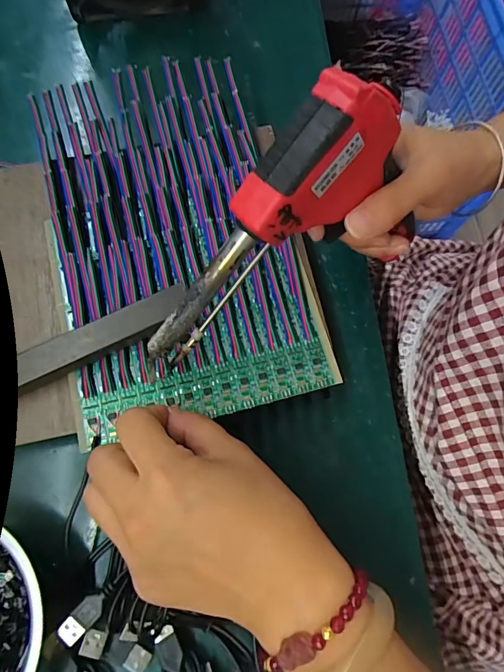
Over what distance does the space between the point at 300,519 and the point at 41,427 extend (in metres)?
0.17

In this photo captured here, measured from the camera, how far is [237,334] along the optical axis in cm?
27.5

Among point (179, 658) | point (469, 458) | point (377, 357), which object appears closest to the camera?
point (179, 658)

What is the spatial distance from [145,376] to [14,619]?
0.15 meters

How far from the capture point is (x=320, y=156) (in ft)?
0.62

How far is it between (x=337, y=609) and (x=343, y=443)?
0.392 feet

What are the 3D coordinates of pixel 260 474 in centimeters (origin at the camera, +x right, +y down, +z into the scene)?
(0.4, 6.7, 20.3)

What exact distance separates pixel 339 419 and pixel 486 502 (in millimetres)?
103

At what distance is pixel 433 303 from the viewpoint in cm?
39.1

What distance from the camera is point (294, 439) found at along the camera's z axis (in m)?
0.29

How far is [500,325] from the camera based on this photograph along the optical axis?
0.23 metres

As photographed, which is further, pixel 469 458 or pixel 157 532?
pixel 469 458

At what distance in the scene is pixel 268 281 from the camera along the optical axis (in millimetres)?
283

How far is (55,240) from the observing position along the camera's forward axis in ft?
0.94

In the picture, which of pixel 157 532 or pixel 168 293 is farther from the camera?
pixel 168 293

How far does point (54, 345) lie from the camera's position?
251mm

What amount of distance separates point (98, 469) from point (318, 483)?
14.4cm

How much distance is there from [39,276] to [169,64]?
18.1 cm

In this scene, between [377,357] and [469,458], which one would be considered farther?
[377,357]

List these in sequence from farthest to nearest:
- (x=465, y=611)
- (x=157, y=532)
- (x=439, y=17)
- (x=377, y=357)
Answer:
1. (x=439, y=17)
2. (x=465, y=611)
3. (x=377, y=357)
4. (x=157, y=532)

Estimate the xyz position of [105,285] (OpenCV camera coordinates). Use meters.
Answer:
(-0.098, -0.034, 0.280)

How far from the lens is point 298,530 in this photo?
0.19 m

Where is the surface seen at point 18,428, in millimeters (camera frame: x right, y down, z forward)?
(-143, 57, 256)
